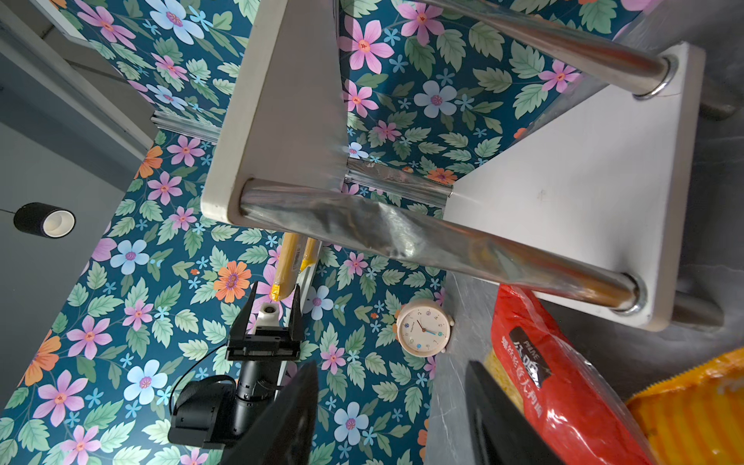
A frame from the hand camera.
From the camera's view, which way, left or right, would the gripper need to slide to meet the red pack @ (577,414)?
Answer:
right
To get the red pack @ (577,414) out of the picture by the longest sideways route, do I slide it left or right?
Answer:
left
If someone wants to set a spoon beside the yellow spaghetti pack @ (688,412) on the side opposite the gripper, which side, left or right, in the camera's view should they use?
Answer:
right
Say someone nudges the yellow spaghetti pack @ (688,412) straight toward the middle of the picture. Would it slide left or right?
Answer:
left
